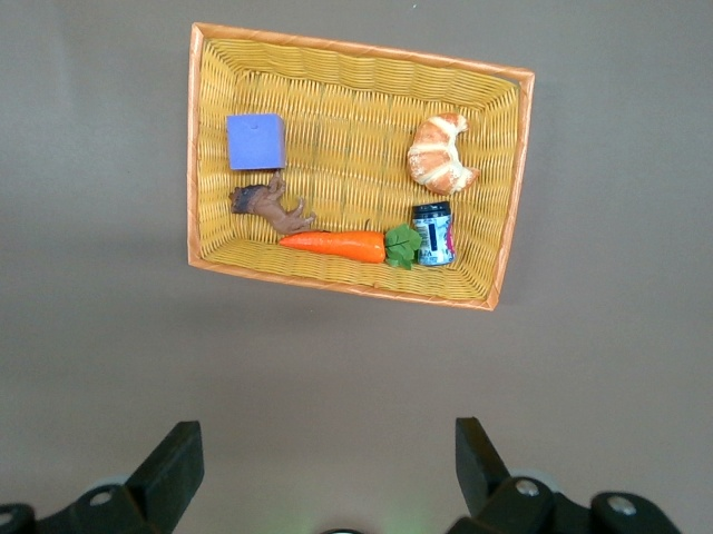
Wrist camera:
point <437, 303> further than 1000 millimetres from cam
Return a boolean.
False
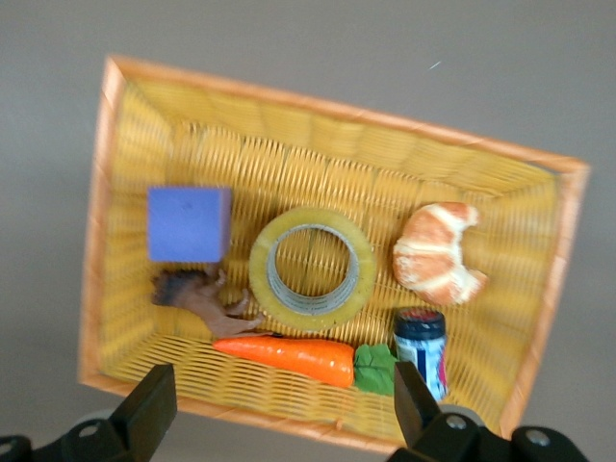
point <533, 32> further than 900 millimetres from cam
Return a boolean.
False
